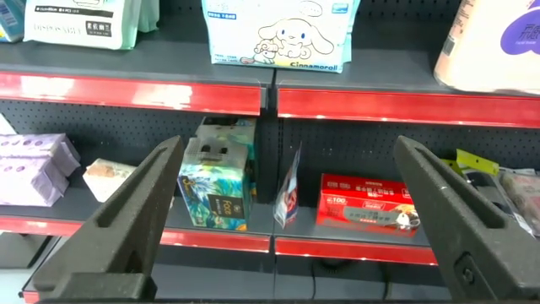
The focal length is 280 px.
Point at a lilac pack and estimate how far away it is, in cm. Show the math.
Pixel: (32, 181)
Opposite edges: (34, 159), (34, 205)
Apparent span = 205 − 159 = 46 px
True span ≈ 12.6 cm
Depth = focal length × true span ÷ apparent span = 280 × 12.6 ÷ 46 = 76.7 cm
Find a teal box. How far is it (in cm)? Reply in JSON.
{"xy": [213, 176], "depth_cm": 54.5}
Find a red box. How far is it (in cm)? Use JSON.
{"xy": [366, 205], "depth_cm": 62.0}
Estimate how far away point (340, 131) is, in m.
0.77
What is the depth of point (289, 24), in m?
0.37
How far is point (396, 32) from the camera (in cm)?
54.0
